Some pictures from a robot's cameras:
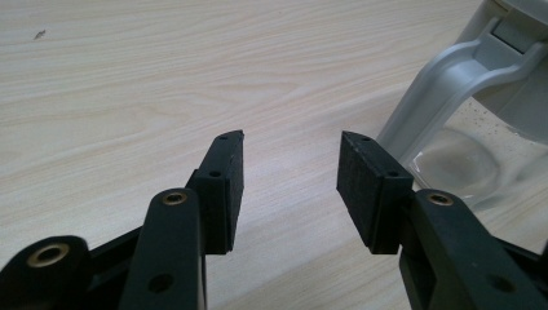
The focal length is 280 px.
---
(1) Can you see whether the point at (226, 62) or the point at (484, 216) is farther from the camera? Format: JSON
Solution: {"value": "point at (226, 62)"}
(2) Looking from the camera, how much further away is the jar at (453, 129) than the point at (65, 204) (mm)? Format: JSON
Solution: {"value_mm": 69}
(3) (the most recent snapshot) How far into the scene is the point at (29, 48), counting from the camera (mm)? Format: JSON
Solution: {"value_mm": 236}
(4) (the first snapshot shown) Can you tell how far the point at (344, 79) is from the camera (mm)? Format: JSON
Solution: {"value_mm": 251}
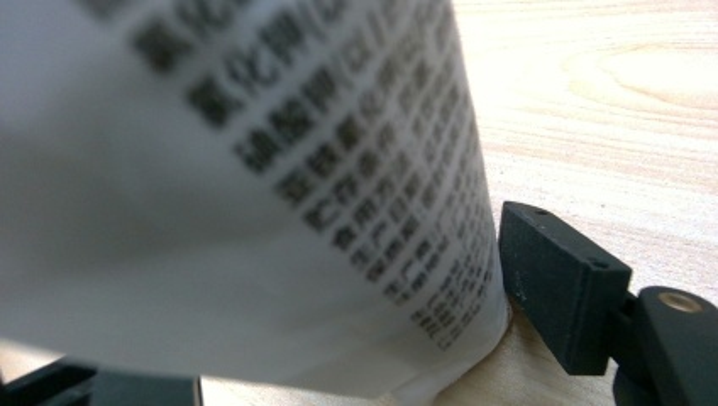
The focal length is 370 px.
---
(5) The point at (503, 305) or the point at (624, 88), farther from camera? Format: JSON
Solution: {"value": "point at (624, 88)"}
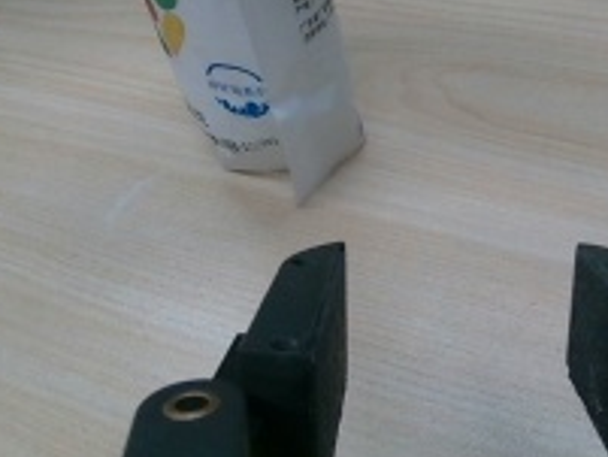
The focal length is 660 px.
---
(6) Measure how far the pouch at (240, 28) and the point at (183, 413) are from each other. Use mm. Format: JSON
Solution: {"value_mm": 107}
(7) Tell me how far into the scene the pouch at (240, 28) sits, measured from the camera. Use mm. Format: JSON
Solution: {"value_mm": 155}
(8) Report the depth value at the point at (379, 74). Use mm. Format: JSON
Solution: {"value_mm": 236}
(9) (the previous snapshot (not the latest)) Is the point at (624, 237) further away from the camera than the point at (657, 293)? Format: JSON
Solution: {"value": true}
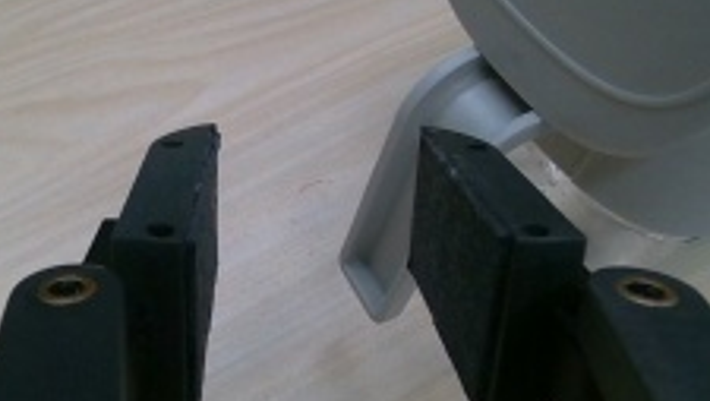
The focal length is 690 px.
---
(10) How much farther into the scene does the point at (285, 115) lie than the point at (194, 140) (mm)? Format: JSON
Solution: {"value_mm": 138}
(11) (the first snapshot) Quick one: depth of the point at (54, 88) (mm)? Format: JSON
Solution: {"value_mm": 209}
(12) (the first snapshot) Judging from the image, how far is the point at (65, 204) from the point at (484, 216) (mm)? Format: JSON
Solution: {"value_mm": 249}
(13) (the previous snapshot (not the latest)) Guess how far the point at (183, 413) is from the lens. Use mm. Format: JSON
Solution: {"value_mm": 70}
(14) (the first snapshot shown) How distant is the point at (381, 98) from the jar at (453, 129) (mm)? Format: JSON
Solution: {"value_mm": 60}
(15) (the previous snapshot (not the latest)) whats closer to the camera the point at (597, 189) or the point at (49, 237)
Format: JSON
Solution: {"value": "point at (597, 189)"}
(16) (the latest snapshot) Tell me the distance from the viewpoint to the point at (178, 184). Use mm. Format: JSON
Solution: {"value_mm": 91}
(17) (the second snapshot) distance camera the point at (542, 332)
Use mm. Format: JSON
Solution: {"value_mm": 75}
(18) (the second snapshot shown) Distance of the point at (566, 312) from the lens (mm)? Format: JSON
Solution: {"value_mm": 67}
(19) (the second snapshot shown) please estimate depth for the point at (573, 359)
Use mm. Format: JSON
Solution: {"value_mm": 66}
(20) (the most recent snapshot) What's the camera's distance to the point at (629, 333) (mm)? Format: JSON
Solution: {"value_mm": 71}
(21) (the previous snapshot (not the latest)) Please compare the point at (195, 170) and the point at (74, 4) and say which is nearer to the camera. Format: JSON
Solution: {"value": "point at (195, 170)"}
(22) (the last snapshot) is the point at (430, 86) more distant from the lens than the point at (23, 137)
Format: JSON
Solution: {"value": false}
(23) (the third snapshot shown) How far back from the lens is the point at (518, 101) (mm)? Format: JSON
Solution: {"value_mm": 214}
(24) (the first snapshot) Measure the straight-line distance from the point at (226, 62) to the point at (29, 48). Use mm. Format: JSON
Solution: {"value_mm": 166}
